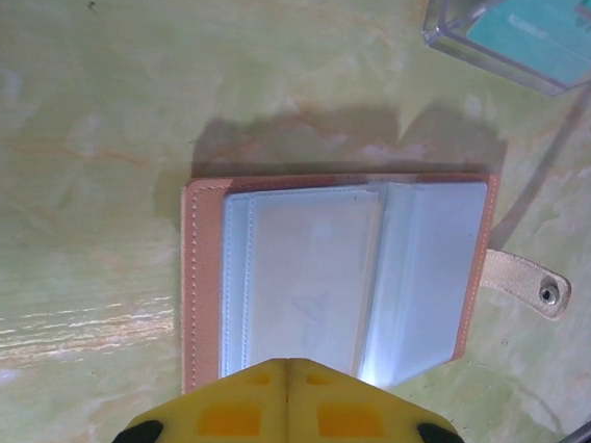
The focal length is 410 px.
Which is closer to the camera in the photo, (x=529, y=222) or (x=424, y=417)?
(x=424, y=417)

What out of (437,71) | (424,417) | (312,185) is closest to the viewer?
(424,417)

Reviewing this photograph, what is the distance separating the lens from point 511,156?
0.217 m

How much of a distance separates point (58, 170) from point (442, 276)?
0.533 ft

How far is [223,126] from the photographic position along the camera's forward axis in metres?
0.131

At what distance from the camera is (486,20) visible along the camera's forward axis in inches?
6.33

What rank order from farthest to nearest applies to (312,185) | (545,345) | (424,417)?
1. (545,345)
2. (312,185)
3. (424,417)

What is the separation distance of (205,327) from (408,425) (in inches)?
3.63

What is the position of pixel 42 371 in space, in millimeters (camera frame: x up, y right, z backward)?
(-46, -77, -121)

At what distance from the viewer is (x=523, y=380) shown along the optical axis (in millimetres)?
297

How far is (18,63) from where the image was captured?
9.9cm

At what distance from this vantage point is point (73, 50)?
10.5cm

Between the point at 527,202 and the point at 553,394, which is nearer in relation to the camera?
the point at 527,202

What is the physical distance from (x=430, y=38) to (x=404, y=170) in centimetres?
5.3

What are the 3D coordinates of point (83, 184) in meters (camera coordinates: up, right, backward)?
(0.011, -0.060, -0.114)

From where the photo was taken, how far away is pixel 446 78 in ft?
0.584

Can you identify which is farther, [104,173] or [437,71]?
[437,71]

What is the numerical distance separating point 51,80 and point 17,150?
2.0 cm

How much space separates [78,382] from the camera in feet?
0.419

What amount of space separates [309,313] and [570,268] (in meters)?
0.229

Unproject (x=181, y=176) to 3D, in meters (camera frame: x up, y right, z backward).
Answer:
(0.014, -0.036, -0.128)

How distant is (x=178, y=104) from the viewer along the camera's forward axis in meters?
0.122

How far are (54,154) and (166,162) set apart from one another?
0.031 meters
